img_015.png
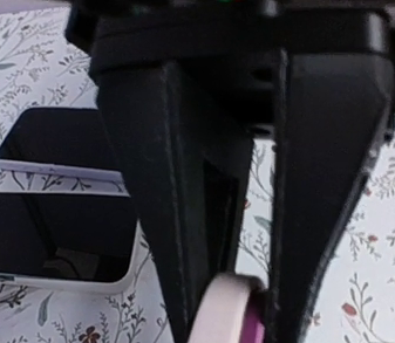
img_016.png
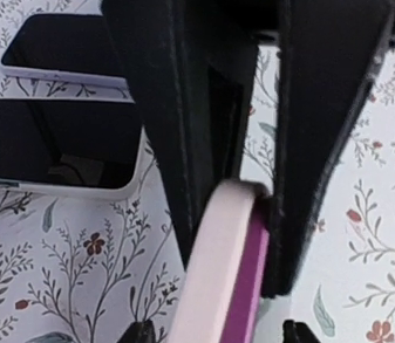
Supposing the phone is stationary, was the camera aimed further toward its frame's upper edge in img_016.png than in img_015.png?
no

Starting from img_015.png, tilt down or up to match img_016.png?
down

